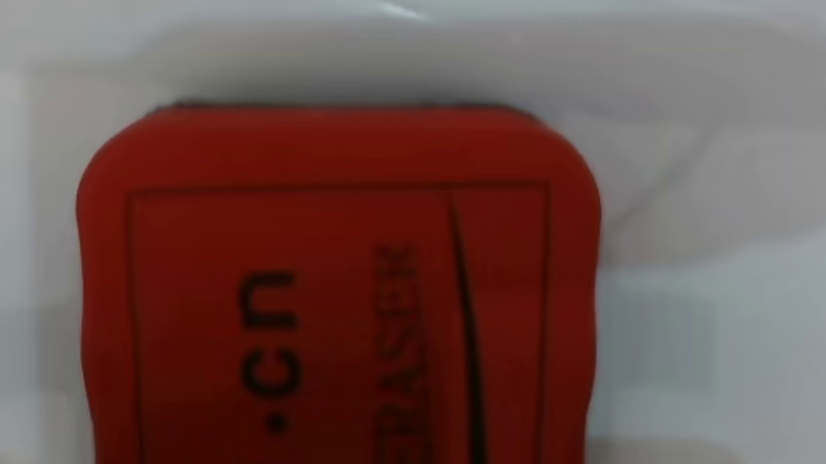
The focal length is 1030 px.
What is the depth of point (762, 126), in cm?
13.2
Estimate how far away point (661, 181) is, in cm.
13.3
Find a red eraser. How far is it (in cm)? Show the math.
Position in the image: (339, 299)
Endpoints: (89, 399), (588, 399)
Size in the image = 588 - 89 = 499 px
Physical size ≈ 5.5 cm
Depth = focal length × physical size / size in the image = 1030 × 5.5 / 499 = 11.4 cm
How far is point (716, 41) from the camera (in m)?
0.129
